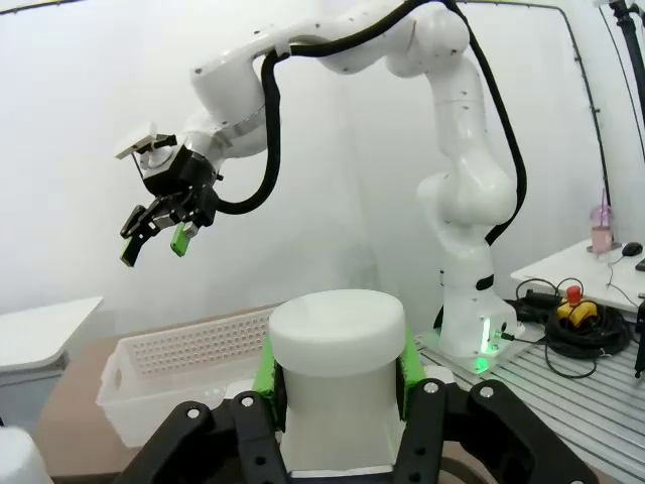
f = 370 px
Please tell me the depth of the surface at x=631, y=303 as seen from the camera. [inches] 27.2 in
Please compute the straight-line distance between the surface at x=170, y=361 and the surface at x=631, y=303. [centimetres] 105.1 cm
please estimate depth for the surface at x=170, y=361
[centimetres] 53.0 cm
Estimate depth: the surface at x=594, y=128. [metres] 2.097 m
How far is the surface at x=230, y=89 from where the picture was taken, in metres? 0.480 m
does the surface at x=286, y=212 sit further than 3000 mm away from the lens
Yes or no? No
